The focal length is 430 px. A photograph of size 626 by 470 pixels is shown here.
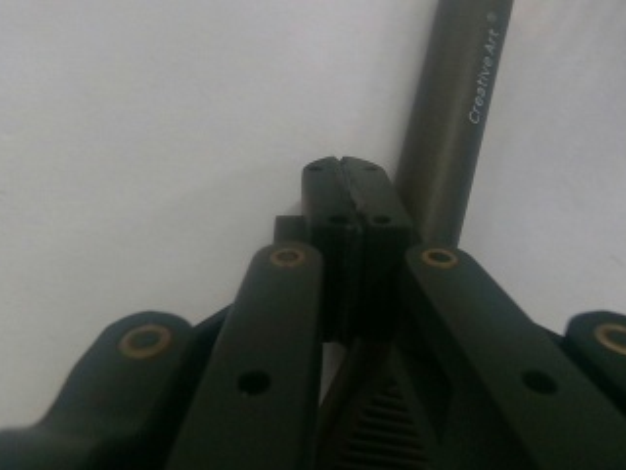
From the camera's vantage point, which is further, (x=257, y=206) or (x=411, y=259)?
(x=257, y=206)

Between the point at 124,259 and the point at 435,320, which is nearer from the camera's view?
the point at 435,320

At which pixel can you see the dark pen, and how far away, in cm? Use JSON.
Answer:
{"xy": [452, 126], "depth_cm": 9.7}

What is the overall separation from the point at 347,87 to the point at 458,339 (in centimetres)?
7.8

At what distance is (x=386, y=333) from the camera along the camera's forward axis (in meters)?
0.089

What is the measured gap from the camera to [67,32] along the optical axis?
0.108 metres

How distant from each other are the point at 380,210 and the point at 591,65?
3.56 inches

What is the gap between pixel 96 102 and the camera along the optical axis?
107mm

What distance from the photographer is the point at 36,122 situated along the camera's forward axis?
0.104 metres

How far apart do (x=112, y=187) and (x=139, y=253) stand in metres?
0.018

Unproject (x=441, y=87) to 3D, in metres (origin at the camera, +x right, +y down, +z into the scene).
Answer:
(0.030, -0.034, 0.099)

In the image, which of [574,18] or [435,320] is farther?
[574,18]

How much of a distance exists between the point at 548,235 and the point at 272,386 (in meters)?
0.097

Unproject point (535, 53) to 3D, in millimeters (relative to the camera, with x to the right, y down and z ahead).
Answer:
(64, -52, 123)

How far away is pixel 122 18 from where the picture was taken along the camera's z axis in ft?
0.360

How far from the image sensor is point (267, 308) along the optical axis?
0.220 feet

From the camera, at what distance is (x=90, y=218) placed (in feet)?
0.340

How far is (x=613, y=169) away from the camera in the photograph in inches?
4.80
